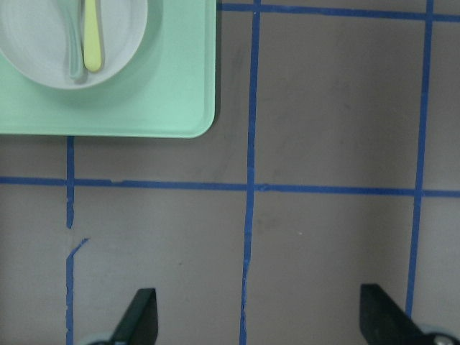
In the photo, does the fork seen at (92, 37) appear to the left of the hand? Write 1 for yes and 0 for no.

1

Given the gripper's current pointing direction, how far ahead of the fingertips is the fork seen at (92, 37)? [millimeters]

Along the gripper's pointing direction, the fork seen at (92, 37) lies ahead of the fingertips by 290 millimeters.

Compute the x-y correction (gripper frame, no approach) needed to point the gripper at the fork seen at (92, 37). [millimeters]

The sideways and vertical offset from the gripper's axis to the fork seen at (92, 37) is 194 millimeters left and 205 millimeters up.

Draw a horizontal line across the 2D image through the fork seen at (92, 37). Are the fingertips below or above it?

In the 2D image, the fingertips are below the fork seen at (92, 37).

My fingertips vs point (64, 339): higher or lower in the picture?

In the picture, the fingertips appear higher than point (64, 339).

